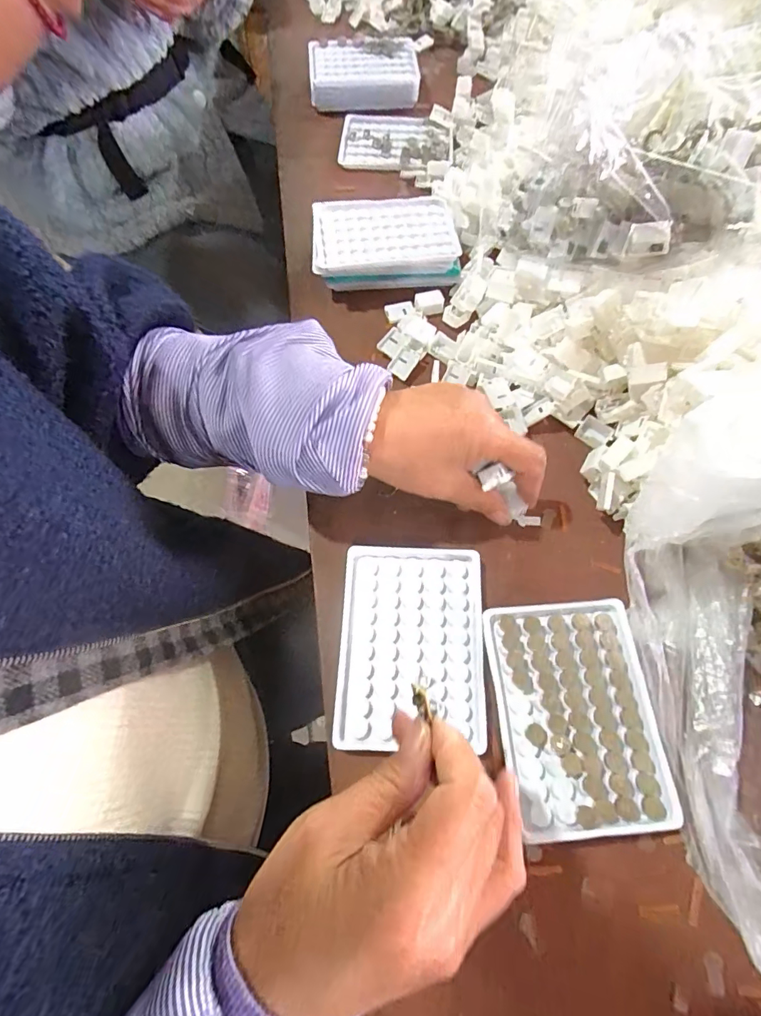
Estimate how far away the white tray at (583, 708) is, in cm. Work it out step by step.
Edge pixels: (547, 605), (606, 838)
Real span ≈ 14.9 cm
Apparent span = √((606 − 547)² + (838 − 605)²) = 240 px
Focal length ≈ 460 px
Depth = focal length × real span ÷ apparent span = 460 × 14.9 ÷ 240 = 28.6 cm
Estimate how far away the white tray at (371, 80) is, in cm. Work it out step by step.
Edge pixels: (309, 75), (421, 76)
Real span ≈ 13.8 cm
Apparent span = √((421 − 309)² + (76 − 75)²) = 112 px
Depth = focal length × real span ÷ apparent span = 460 × 13.8 ÷ 112 = 56.7 cm
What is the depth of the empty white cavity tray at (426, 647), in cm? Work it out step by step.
Edge pixels: (390, 547), (390, 752)
Real span ≈ 13.8 cm
Apparent span = 752 − 547 = 205 px
Depth = focal length × real span ÷ apparent span = 460 × 13.8 ÷ 205 = 31.0 cm
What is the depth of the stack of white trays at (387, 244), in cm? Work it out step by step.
Edge pixels: (312, 249), (459, 241)
Real span ≈ 14.2 cm
Apparent span = √((459 − 312)² + (249 − 241)²) = 147 px
Depth = focal length × real span ÷ apparent span = 460 × 14.2 ÷ 147 = 44.4 cm
